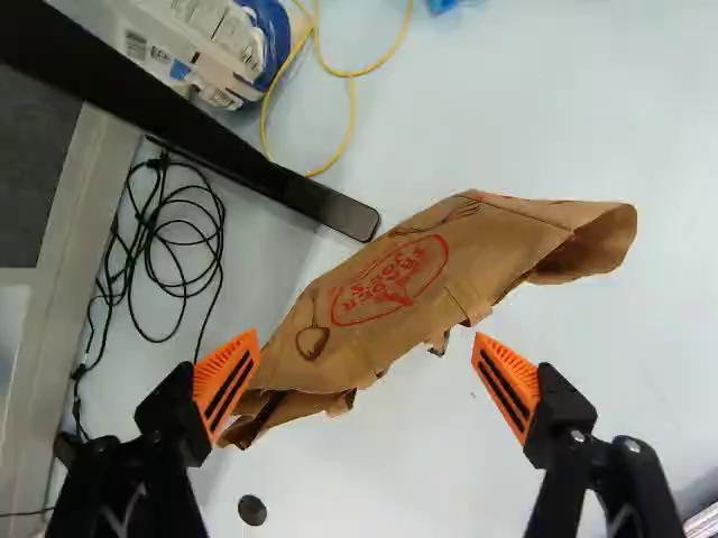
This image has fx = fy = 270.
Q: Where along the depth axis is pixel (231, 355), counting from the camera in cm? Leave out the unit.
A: 13.6
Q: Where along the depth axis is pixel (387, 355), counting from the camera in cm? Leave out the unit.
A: 23.7
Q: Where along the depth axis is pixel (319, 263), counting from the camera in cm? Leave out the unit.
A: 56.1
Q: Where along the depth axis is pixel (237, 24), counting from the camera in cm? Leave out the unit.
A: 42.9
